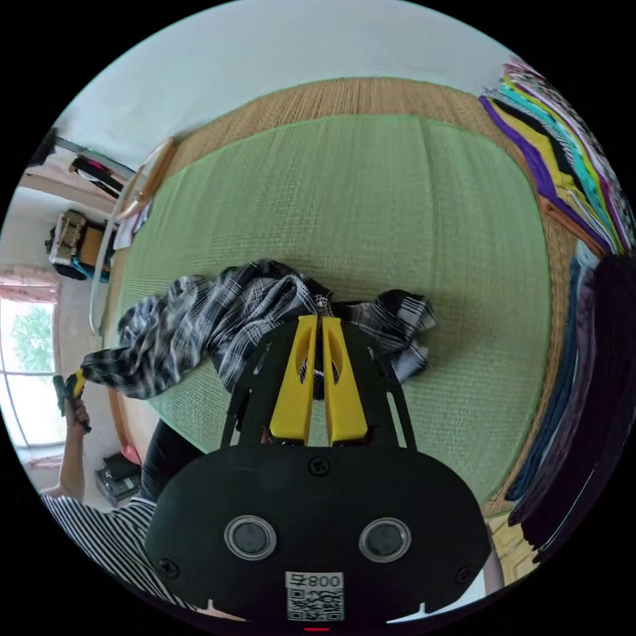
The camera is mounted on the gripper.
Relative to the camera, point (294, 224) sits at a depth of 27.6cm.
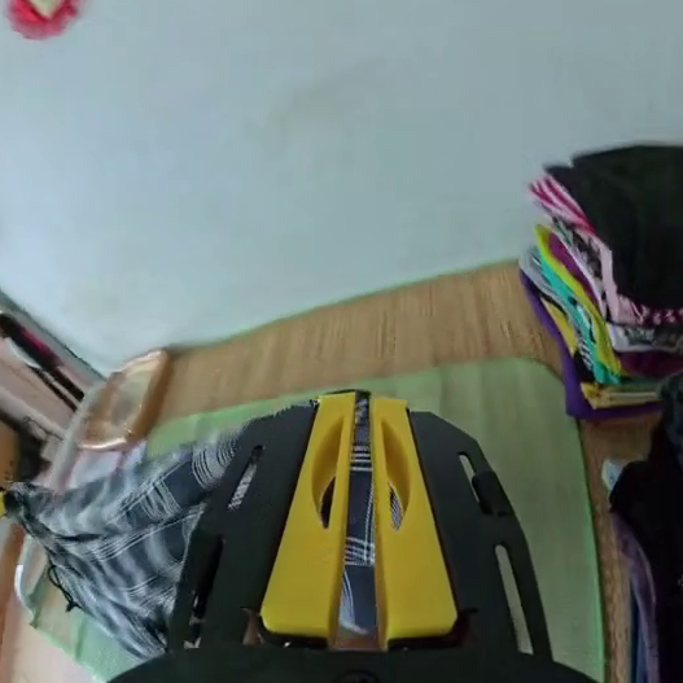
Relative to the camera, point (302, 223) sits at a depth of 86.3cm.
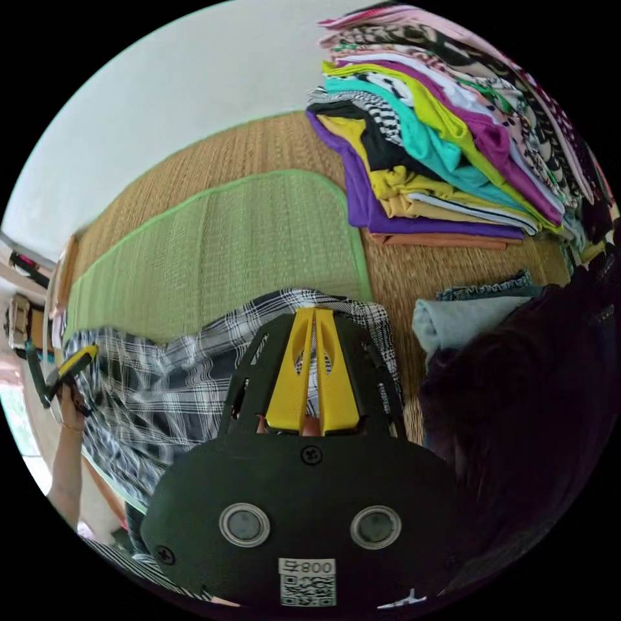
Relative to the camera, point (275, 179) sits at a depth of 24.7cm.
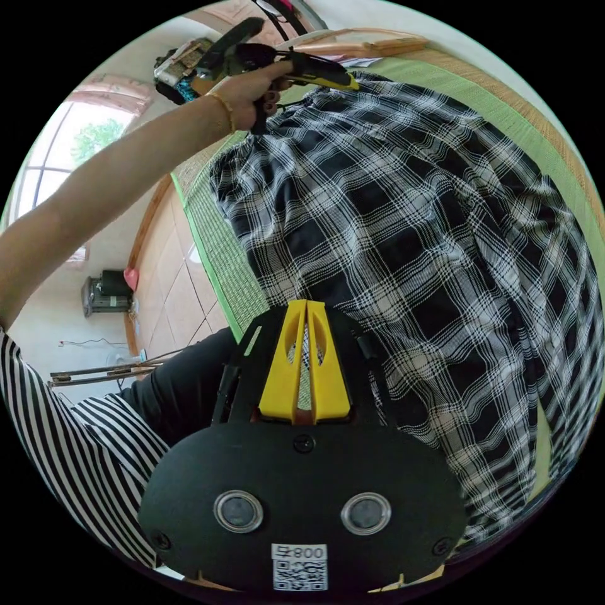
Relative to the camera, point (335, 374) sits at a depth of 7.2cm.
